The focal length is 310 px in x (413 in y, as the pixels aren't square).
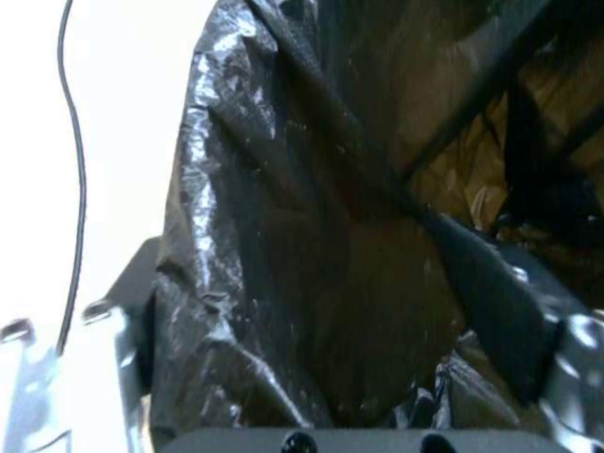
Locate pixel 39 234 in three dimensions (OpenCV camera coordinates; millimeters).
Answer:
(-258, 6, 301)

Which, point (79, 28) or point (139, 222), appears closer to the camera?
point (139, 222)

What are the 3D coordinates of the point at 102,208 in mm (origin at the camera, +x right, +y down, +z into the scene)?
(-202, -14, 312)

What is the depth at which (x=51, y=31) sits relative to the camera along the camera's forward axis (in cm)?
35.5

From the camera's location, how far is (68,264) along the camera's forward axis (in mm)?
297

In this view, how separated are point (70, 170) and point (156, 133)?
0.091m

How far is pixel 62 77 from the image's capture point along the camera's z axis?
341 mm

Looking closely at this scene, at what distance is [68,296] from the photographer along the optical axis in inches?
11.41

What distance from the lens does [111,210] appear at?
31.2 cm

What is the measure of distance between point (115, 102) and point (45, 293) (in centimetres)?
16.3

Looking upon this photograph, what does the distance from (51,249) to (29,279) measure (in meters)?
0.027

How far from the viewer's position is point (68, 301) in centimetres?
28.7

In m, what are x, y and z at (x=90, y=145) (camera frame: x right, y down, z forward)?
(-0.225, -0.065, 0.327)

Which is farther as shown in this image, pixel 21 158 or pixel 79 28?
pixel 79 28

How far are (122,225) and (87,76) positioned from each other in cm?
14.5

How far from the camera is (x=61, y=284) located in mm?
292

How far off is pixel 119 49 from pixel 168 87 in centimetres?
7.1

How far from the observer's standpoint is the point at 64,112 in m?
0.332

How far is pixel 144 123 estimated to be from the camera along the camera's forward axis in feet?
1.106

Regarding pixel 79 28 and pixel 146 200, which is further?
pixel 79 28

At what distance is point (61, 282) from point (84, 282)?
2.2cm
